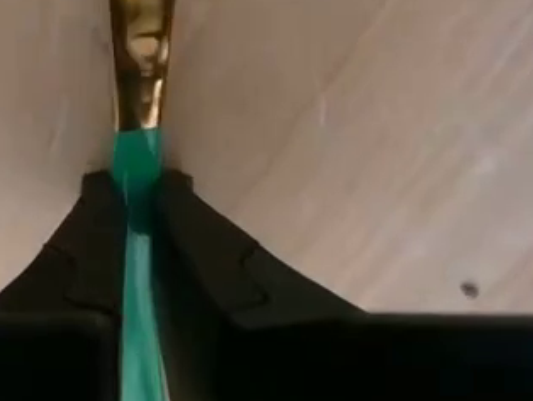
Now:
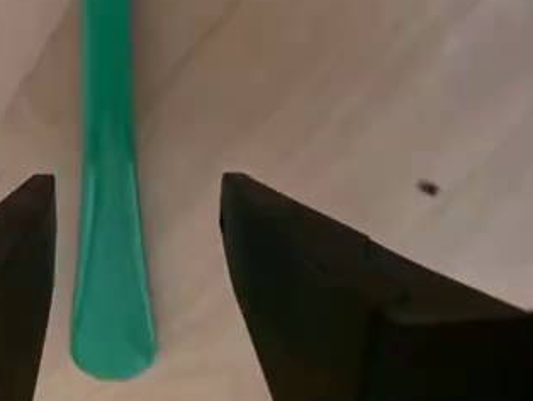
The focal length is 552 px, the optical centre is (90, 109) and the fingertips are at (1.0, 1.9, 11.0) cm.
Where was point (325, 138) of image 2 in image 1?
[373, 254]
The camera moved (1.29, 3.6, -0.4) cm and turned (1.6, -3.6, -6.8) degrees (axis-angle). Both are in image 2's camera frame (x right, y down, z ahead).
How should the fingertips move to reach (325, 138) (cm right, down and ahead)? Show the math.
Match in image 1: (373, 254)
Lens distortion: small
With the camera's turn undone = (373, 254) rotated by (-1.6, 3.6, 6.8) degrees = (400, 312)
Parallax in y = 312 - 138 = 174 px
Pixels from centre = 312 - 109 = 203 px
Depth = (focal length · move down - pixels from centre · move ahead) / parallax = (552 · 3.6 - 203 · (-0.4)) / 174 = (1987.2 - (-81.2)) / 174 = 2068.4 / 174 = 11.9 cm
Right of the camera = (x - centre x) · depth / focal length = (325 - 90) · 11.9 / 552 = 5.1 cm
Down from the camera = (y - centre y) · depth / focal length = (138 - 109) · 11.9 / 552 = 0.6 cm
From the fingertips = (right, down, depth) - fingertips = (5.1, 0.6, 11.9) - (1.0, 1.9, 11.0) = (4.1, -1.3, 0.9) cm
Would closing now pinch that exact spot? maybe
